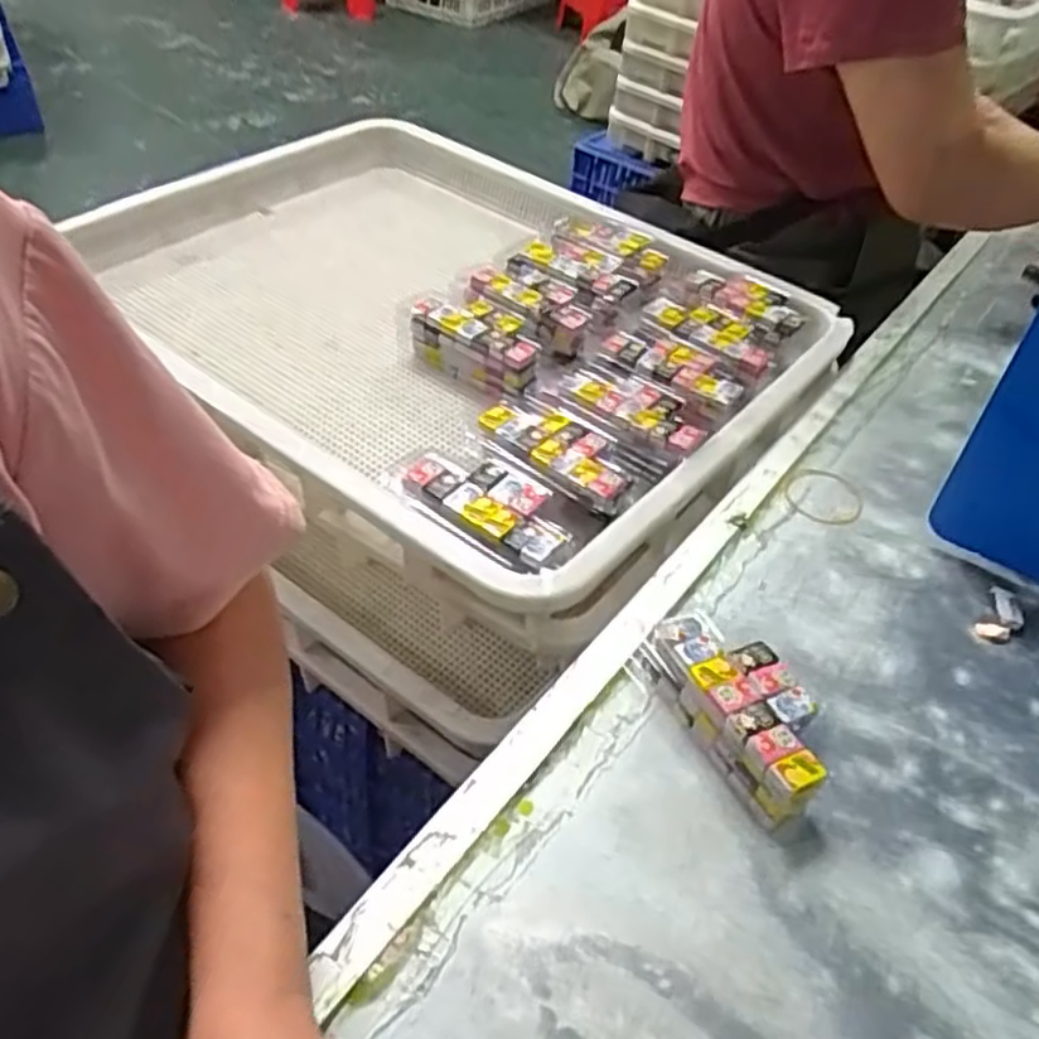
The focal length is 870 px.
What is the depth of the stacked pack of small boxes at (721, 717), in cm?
48.6
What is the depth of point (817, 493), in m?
0.65
